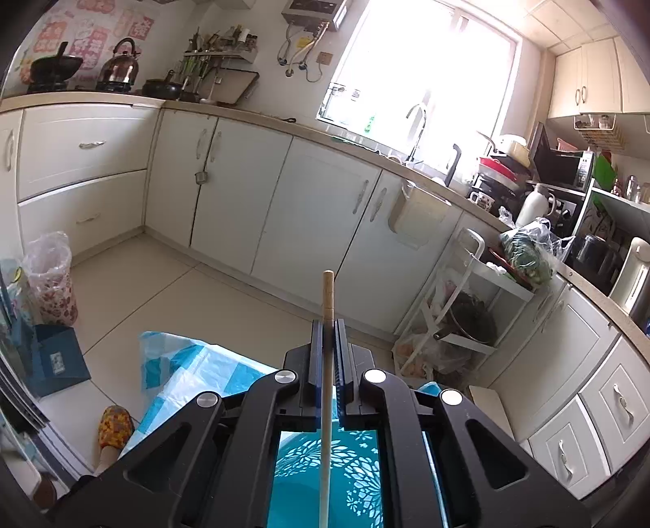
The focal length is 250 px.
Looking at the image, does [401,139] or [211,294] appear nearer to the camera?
[211,294]

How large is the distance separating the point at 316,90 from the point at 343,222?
95.5 cm

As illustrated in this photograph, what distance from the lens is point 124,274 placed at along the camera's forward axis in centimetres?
90.8

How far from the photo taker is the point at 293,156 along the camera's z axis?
0.939 metres

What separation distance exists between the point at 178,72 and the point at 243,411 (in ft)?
6.502

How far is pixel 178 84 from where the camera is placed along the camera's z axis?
993mm

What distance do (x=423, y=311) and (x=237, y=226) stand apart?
90.6 centimetres

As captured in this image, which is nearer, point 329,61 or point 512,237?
point 512,237

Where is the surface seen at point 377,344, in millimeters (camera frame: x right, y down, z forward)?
(267, 396, 1173)

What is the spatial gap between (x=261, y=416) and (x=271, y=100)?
169.2 cm

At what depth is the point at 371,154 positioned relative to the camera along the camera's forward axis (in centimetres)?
88.9

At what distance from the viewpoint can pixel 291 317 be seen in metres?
1.158

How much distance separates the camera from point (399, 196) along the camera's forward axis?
2.944 ft

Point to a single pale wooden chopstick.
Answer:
[327,300]

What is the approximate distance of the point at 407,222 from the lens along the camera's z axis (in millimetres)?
851

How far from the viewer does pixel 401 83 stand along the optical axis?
48.10 inches

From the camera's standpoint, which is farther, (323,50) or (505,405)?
(323,50)

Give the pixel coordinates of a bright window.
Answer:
(422,61)

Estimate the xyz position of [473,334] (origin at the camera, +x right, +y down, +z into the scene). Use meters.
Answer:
(0.615, 0.287, 0.865)
